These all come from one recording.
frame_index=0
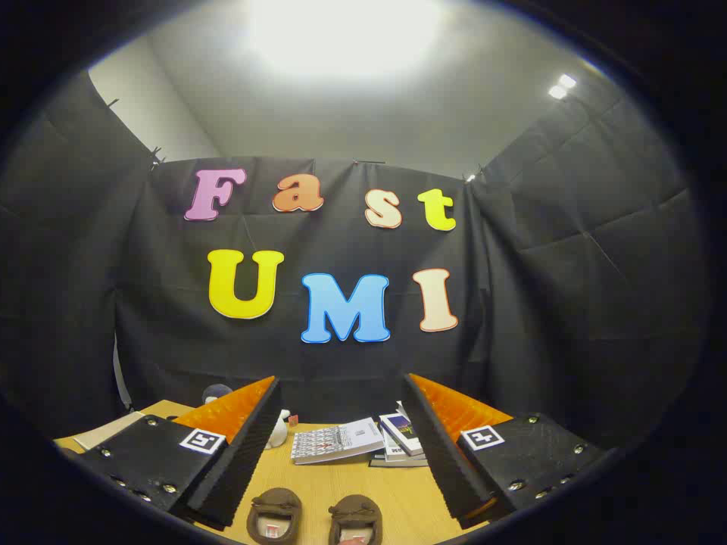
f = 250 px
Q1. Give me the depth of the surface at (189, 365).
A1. 762 millimetres

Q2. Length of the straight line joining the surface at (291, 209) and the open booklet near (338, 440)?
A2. 1044 millimetres

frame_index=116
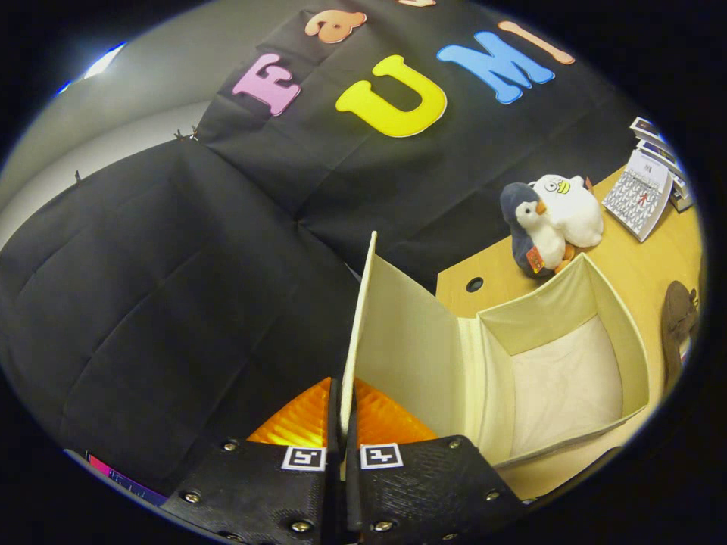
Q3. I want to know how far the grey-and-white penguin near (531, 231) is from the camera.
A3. 402 millimetres

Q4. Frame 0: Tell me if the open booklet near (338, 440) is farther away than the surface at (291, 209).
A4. no

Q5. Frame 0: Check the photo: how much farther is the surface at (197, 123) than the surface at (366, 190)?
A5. 537 millimetres

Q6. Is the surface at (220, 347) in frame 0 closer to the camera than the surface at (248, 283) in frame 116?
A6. no

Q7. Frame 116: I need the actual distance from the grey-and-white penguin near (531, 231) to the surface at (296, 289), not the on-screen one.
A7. 706 millimetres

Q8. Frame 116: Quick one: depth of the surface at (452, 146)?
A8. 653 millimetres

